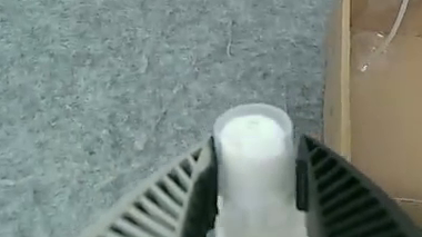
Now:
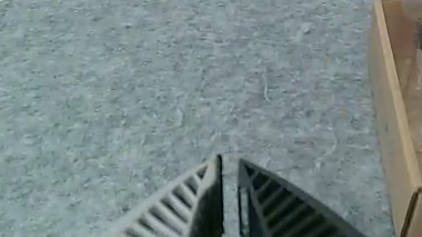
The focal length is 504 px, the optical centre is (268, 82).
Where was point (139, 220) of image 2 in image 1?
on the gripper
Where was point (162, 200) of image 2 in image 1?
on the gripper
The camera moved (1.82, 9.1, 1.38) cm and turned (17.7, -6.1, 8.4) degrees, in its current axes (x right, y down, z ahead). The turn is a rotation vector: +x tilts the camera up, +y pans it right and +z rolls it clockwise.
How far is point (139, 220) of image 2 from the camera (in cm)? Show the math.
Match in image 1: it moves with the camera, so can't triangulate
Depth ≈ 10.5 cm
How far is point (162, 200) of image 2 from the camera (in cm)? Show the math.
Match in image 1: it moves with the camera, so can't triangulate
Depth ≈ 11.2 cm
